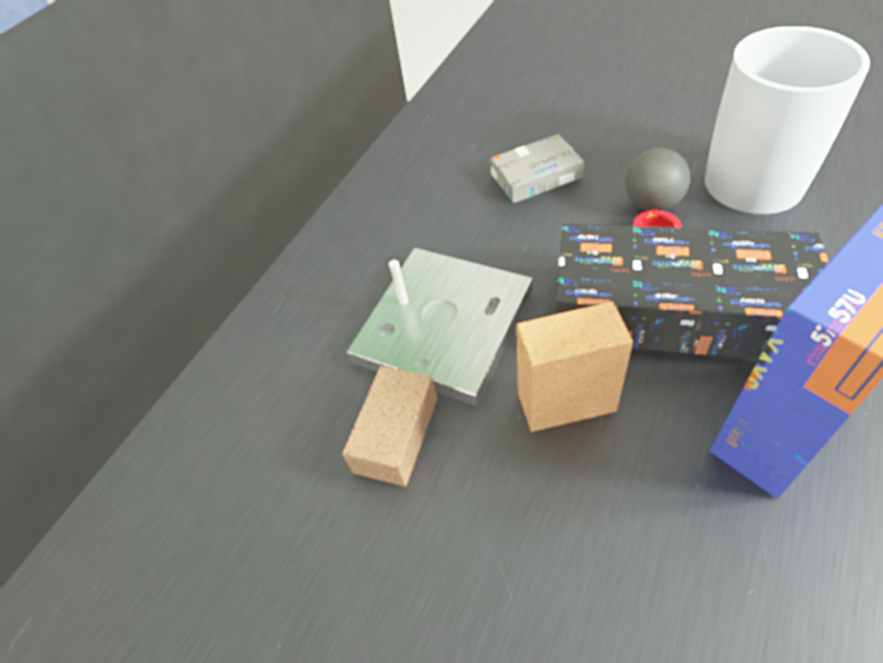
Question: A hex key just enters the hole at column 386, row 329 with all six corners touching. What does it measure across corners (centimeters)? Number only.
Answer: 1.4

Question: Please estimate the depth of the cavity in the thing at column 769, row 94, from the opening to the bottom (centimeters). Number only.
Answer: 12.2

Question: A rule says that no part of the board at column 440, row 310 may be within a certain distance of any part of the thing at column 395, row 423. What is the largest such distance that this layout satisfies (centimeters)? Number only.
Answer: 0.5

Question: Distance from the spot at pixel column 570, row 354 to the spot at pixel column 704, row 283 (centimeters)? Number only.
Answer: 14.1

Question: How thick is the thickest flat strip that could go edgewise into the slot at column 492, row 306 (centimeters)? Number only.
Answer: 0.9

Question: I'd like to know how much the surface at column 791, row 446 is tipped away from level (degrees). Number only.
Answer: 90

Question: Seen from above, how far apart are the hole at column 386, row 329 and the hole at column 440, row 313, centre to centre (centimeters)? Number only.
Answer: 4.7

